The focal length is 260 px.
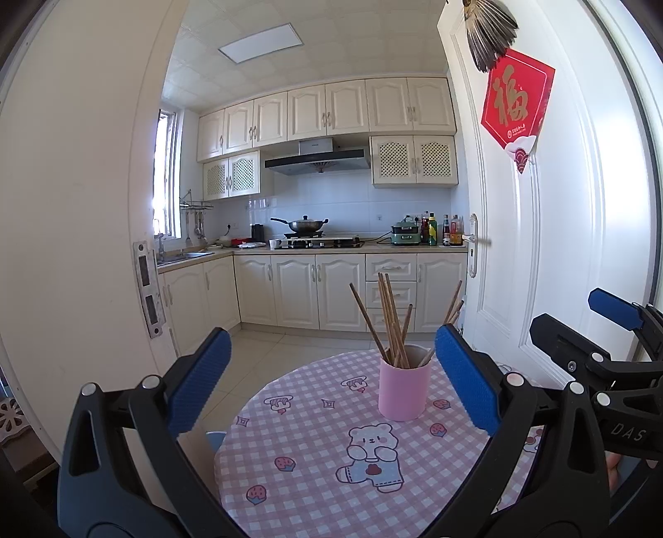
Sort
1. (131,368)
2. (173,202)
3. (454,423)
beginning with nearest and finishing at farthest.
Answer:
(131,368)
(454,423)
(173,202)

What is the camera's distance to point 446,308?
186.5 cm

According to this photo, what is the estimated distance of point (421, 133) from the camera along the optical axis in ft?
6.288

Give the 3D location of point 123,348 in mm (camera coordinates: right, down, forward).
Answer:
(-271, 121, 229)

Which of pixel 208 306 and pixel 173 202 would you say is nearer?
pixel 208 306

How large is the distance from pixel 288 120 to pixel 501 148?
1945 millimetres

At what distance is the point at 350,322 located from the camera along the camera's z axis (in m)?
2.070

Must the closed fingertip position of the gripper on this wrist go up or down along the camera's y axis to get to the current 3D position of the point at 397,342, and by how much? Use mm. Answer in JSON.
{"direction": "down", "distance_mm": 105}

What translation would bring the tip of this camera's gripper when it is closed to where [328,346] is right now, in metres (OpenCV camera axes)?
(-0.039, 0.705, 1.848)

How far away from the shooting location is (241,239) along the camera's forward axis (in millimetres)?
2560

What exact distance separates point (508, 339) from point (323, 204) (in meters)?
2.127

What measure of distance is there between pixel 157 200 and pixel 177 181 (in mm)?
287

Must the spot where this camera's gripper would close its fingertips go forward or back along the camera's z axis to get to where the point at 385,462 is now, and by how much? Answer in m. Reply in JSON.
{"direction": "forward", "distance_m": 0.121}

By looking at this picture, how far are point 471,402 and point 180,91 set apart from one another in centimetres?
269.5

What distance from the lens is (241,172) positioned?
7.761ft

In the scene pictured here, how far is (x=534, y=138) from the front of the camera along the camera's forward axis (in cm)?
44.3

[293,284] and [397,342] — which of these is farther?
[293,284]

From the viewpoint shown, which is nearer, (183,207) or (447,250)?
(447,250)

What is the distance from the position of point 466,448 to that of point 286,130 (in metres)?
2.401

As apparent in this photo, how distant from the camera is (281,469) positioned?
0.243 meters

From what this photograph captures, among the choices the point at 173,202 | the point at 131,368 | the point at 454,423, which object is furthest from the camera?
the point at 173,202

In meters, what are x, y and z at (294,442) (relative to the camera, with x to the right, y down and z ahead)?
(-0.057, 0.274, 0.298)

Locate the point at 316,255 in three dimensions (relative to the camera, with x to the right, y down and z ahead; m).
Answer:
(-0.135, 0.004, 2.049)

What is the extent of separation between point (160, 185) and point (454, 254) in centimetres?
269.7

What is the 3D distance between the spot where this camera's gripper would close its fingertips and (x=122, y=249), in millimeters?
296

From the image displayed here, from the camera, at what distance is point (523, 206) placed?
1.798 feet

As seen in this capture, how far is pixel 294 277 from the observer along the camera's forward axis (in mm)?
2116
